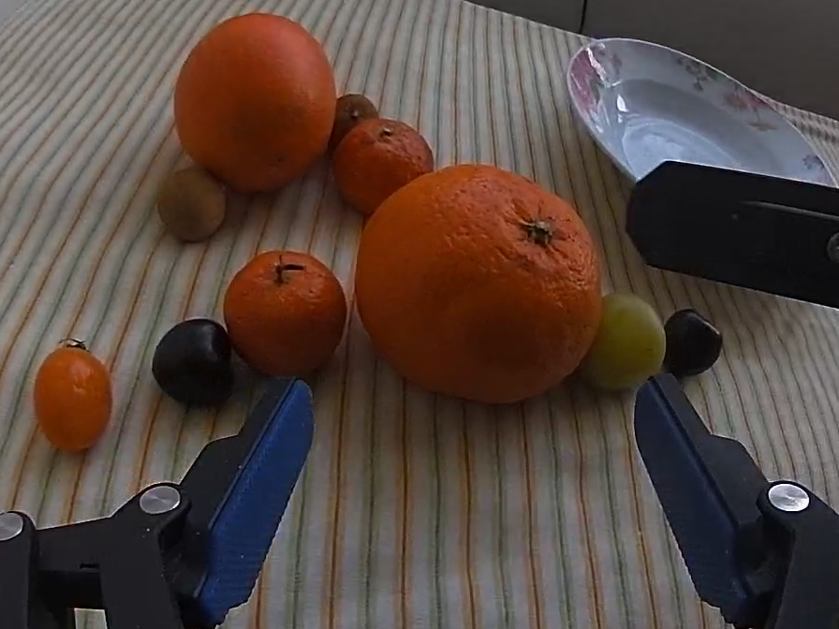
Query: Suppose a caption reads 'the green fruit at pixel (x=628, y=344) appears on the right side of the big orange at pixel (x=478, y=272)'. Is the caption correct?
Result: Yes.
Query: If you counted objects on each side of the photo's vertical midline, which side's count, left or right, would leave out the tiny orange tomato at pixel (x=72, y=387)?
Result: Right.
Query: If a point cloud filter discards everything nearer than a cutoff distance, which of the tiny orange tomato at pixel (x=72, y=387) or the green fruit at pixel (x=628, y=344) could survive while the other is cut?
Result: The green fruit.
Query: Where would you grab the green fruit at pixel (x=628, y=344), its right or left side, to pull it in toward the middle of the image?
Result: Left.
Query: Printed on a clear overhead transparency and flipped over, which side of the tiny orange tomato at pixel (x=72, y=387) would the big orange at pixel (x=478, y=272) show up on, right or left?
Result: Left.
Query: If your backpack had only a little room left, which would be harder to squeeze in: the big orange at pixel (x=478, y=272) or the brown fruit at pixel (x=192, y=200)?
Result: The big orange.
